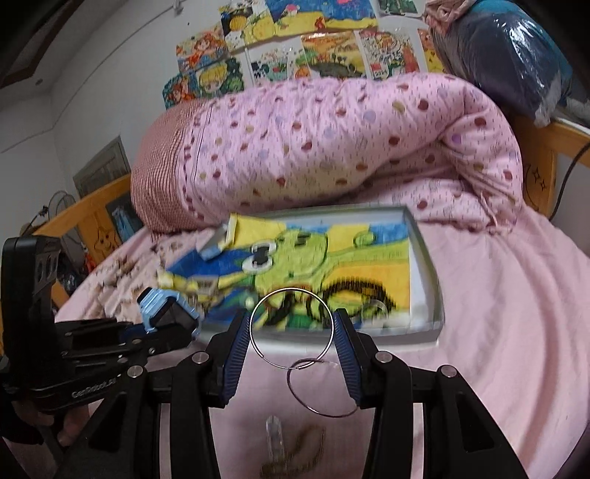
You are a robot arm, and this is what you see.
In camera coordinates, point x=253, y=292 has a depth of 30.1 cm.
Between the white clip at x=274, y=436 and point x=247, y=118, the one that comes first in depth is the white clip at x=274, y=436.
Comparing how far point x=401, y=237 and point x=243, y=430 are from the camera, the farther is point x=401, y=237.
